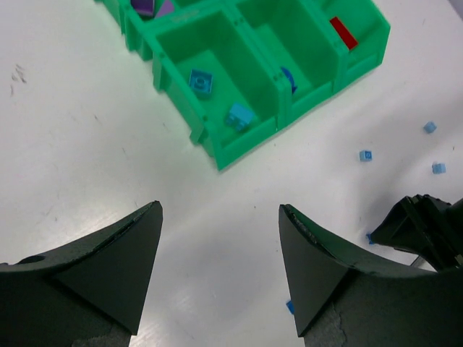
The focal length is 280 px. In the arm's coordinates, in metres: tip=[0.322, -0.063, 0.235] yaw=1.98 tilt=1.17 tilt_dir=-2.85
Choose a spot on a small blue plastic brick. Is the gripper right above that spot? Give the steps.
Small blue plastic brick: pixel (240, 117)
Going straight down, the gripper lands at: (179, 234)
Gap right in the image ≈ 0.069 m
Gap up in the image ≈ 0.155 m
Image right, in the arm's axes = (cos(yaw), sin(yaw)) = (cos(1.98), sin(1.98)) = (-0.398, 0.917)
Image up, in the arm's axes = (-sin(yaw), cos(yaw)) = (-0.917, -0.398)
Move = gap right · image right + gap up · image up = 0.069 · (-0.398, 0.917) + 0.155 · (-0.917, -0.398) = (-0.170, 0.002) m
Target = tip + move = (0.322, -0.063) + (-0.170, 0.002) = (0.152, -0.061) m
Distance to move = √((-0.170)² + 0.002²) = 0.170 m
Lined up (within 0.02 m)? 0.170 ≥ 0.02, so no
